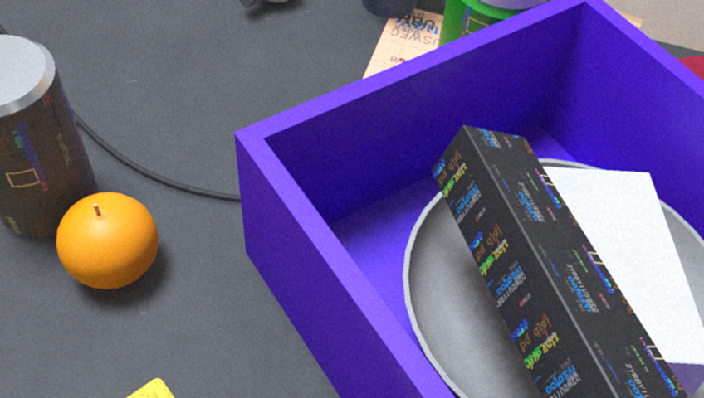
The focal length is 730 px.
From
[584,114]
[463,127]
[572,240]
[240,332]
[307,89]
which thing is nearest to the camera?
[572,240]

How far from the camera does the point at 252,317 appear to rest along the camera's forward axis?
0.458m

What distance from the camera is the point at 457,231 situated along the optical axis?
0.475 m

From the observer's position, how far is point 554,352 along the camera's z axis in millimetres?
327

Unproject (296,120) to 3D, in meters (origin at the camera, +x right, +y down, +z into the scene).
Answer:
(-0.030, -0.043, 0.396)

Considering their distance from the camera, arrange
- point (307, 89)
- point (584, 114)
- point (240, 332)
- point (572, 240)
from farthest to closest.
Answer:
point (307, 89), point (584, 114), point (240, 332), point (572, 240)

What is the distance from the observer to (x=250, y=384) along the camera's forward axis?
43.1 centimetres

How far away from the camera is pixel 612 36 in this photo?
467 mm

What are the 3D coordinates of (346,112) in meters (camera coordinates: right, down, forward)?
(-0.003, -0.049, 0.413)

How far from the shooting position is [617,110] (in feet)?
1.608

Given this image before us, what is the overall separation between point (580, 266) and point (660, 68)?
0.165 metres

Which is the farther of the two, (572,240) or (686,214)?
(686,214)

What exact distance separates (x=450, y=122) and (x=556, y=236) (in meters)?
0.149

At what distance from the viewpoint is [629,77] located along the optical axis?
1.538ft

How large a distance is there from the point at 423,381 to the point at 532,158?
15.7 centimetres

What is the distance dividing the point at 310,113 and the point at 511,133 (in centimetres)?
21.2

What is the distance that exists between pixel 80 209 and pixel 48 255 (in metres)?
0.063

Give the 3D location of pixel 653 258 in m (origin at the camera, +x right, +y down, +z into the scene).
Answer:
(0.168, 0.033, 0.406)

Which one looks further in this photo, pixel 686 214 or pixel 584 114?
pixel 584 114

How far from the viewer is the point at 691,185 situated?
0.462 meters

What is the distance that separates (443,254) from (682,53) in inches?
12.84

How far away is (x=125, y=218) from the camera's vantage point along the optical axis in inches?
17.05

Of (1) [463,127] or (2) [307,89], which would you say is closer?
(1) [463,127]
